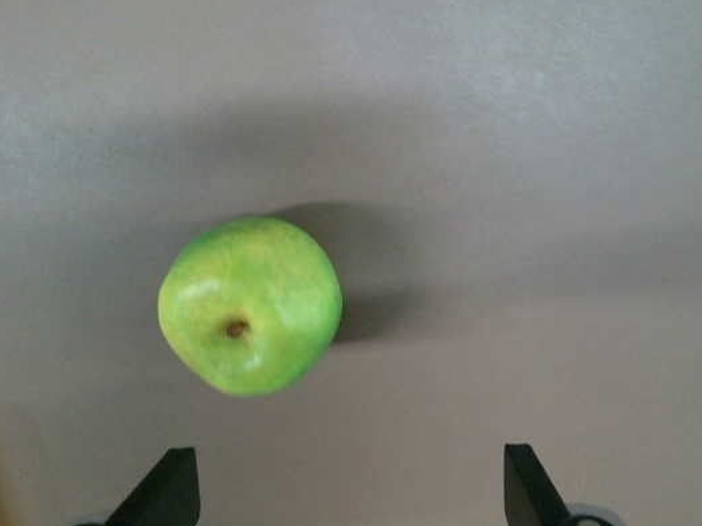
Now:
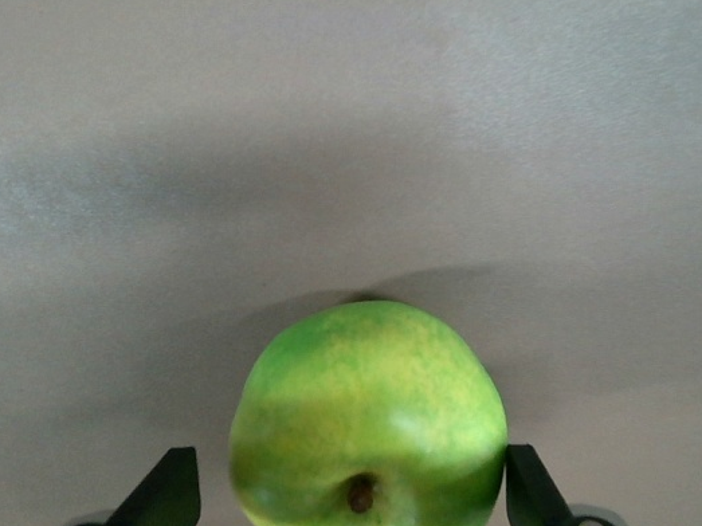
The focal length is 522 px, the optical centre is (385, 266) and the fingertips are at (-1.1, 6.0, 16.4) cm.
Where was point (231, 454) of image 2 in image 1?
[159, 303]
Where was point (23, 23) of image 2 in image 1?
[29, 10]
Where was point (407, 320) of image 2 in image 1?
[274, 226]
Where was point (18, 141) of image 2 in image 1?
[25, 94]
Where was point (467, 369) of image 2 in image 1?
[307, 257]
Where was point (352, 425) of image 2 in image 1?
[225, 280]
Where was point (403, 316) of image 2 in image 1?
[273, 223]
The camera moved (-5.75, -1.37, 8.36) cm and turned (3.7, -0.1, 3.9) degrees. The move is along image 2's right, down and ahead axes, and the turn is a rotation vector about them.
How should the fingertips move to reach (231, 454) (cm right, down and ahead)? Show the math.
Match in image 1: (159, 303)
Lens distortion: small
Without the rotation = (159, 303) rotated by (-3.7, 0.1, -3.9) degrees = (163, 352)
Parallax in y = 352 - 454 = -102 px
Pixels from centre = 352 - 266 = 86 px
Depth = (focal length * move down - pixels from centre * move ahead) / parallax = (522 * (-1.37) - 86 * 8.36) / (-102) = (-715.14 - 718.96) / (-102) = -1434.1 / (-102) = 14.1 cm
Right of the camera = (x - centre x) * depth / focal length = (231 - 385) * 14.1 / 522 = -4.2 cm
Down from the camera = (y - centre y) * depth / focal length = (454 - 266) * 14.1 / 522 = 5.1 cm
Offset = (right, down, depth) - fingertips = (-4.2, 5.1, 14.1) - (-1.1, 6.0, 16.4) = (-3.1, -0.9, -2.3) cm
Would closing now pinch that exact spot? maybe
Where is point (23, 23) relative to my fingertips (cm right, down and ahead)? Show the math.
Match in image 1: (29, 10)
Lens distortion: small
Without the rotation = (29, 10) rotated by (-3.7, 0.1, -3.9) degrees = (25, 75)
Parallax in y = 75 - 23 = 52 px
Pixels from centre = 75 - 266 = -191 px
Depth = (focal length * move down - pixels from centre * move ahead) / parallax = (522 * (-1.37) - (-191) * 8.36) / 52 = (-715.14 - (-1596.76)) / 52 = 881.62 / 52 = 17.0 cm
Right of the camera ≈ -12.0 cm
Down from the camera ≈ -8.0 cm
Offset = (right, down, depth) - fingertips = (-12.0, -8.0, 17.0) - (-1.1, 6.0, 16.4) = (-10.9, -14.0, 0.6) cm
Would closing now pinch that exact spot? no
